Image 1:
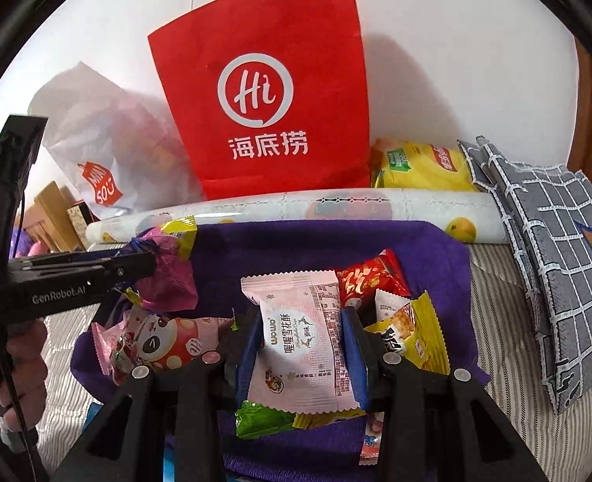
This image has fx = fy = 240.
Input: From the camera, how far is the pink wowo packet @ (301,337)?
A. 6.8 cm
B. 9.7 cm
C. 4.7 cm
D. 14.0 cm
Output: B
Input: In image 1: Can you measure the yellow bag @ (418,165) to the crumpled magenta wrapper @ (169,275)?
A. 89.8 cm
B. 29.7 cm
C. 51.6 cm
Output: B
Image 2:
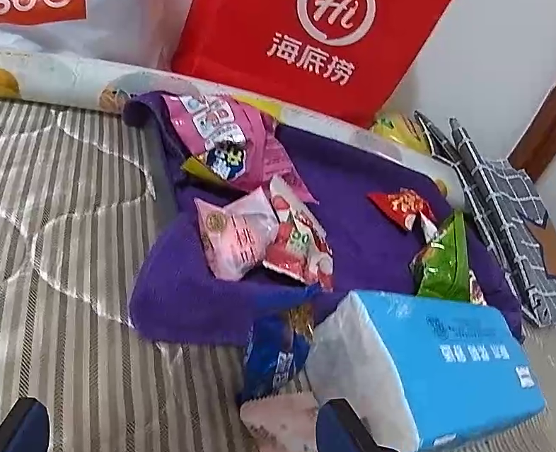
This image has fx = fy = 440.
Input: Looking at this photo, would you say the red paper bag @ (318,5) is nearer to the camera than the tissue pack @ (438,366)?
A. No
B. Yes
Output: A
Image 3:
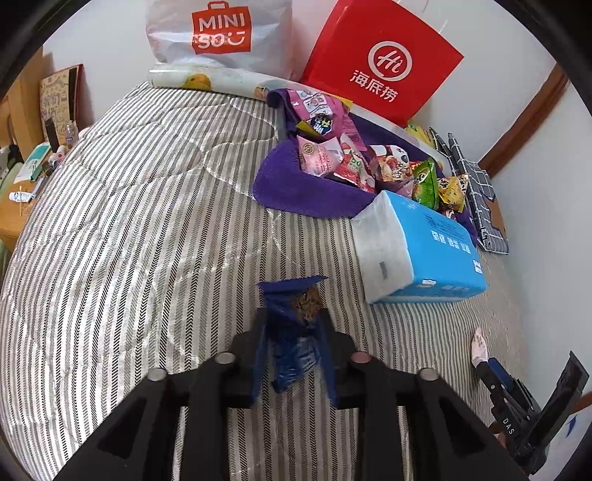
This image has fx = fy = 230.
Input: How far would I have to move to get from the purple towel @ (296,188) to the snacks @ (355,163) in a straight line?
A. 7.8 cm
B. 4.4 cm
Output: A
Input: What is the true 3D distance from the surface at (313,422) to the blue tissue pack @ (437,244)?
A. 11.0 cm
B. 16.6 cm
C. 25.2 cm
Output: B
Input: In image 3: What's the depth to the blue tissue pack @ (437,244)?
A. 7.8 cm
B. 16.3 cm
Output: B
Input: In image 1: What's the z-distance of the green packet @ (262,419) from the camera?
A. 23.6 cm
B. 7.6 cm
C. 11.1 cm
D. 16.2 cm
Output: C
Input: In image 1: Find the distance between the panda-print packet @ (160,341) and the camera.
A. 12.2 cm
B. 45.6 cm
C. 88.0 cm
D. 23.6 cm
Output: A
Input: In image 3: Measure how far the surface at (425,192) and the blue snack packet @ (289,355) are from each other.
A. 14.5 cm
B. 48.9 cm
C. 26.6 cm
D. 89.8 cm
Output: C
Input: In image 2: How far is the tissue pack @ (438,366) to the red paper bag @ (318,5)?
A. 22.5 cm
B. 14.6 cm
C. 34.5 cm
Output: C
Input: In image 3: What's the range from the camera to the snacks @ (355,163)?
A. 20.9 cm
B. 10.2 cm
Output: A
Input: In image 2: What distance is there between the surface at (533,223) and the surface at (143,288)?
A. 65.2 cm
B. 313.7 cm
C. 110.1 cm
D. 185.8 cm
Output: A
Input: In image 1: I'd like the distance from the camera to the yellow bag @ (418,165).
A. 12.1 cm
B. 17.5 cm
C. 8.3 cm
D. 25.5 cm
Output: D
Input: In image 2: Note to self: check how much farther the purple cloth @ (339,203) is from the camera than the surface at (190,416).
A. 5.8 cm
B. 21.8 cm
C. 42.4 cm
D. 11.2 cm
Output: B
